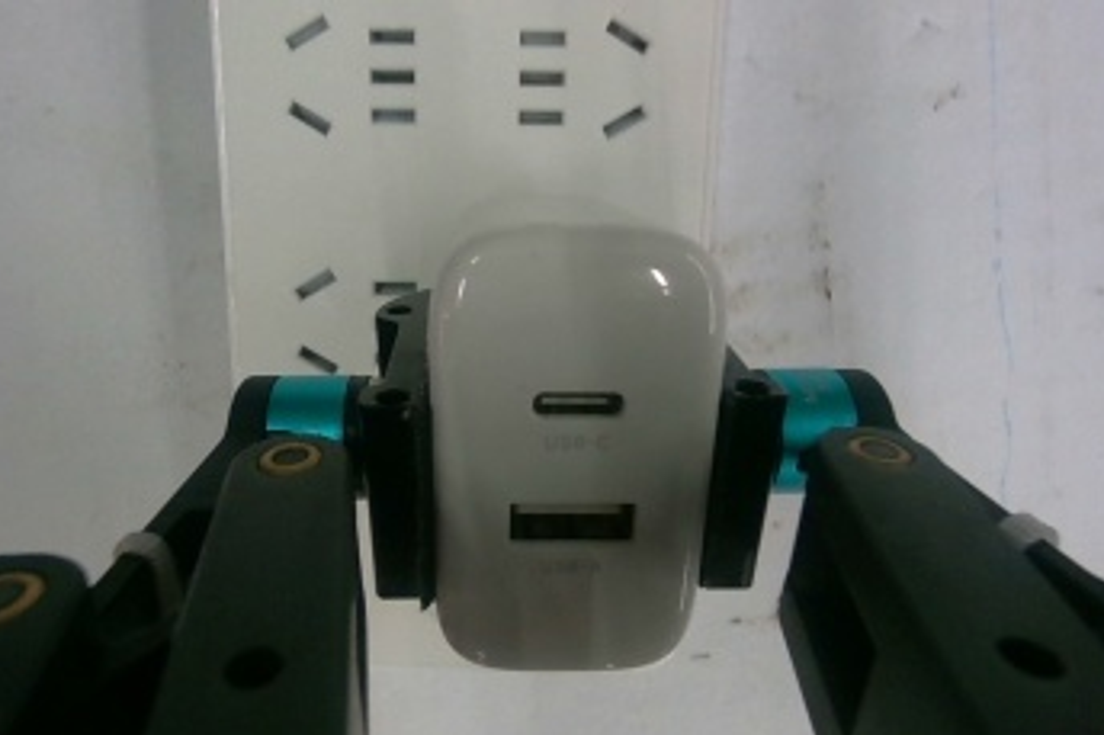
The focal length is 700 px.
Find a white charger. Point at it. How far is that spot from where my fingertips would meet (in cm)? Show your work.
Where the fingertips would meet: at (542, 425), depth ≈ 11.2 cm
White charger: at (576, 332), depth ≈ 7.9 cm
Forward = object depth - fingertip depth = 7.9 - 11.2 = -3.3 cm
Right of the fingertips ≈ 0.1 cm
Down from the fingertips ≈ -1.2 cm
Straight-line distance = sqrt(forward^2 + right^2 + down^2) = sqrt((-3.3)^2 + 0.1^2 + (-1.2)^2) = 3.5 cm
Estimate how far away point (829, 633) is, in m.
0.070
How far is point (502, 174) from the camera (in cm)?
12.1
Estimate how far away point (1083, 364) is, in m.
0.158
